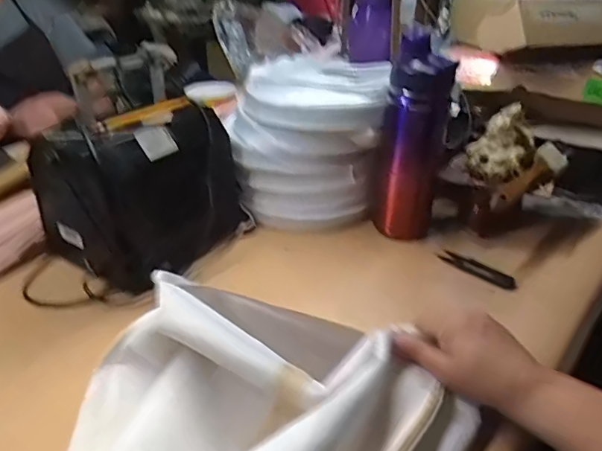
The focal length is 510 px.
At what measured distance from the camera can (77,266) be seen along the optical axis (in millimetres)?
577

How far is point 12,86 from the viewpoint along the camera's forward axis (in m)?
1.06

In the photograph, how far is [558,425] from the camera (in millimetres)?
339

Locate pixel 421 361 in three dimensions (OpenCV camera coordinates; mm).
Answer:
(93, 105, 398)

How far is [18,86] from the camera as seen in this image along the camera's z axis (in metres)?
1.07

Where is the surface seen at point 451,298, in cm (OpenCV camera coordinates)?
(16.5, 8.0, 56.1)

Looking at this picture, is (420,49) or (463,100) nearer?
(420,49)

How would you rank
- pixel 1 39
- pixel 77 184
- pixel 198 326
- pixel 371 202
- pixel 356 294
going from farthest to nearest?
1. pixel 1 39
2. pixel 371 202
3. pixel 356 294
4. pixel 77 184
5. pixel 198 326

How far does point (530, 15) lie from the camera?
0.64 meters

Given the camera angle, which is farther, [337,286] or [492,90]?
[492,90]

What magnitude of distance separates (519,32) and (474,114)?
11.7 cm

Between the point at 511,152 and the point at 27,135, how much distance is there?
814mm

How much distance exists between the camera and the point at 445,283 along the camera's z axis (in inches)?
22.60

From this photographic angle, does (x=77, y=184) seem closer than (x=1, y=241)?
Yes

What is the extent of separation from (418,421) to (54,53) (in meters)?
1.09

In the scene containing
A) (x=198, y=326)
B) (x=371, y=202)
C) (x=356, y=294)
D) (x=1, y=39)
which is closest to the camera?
(x=198, y=326)

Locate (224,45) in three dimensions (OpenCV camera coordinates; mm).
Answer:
(-181, -426, 1215)

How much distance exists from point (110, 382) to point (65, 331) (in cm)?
10.8

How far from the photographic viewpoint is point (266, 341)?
41.3 centimetres

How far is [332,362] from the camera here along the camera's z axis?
404 millimetres

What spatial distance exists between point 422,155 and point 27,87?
886 millimetres

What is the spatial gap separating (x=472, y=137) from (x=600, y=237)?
0.667 ft

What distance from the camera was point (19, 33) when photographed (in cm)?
104.0
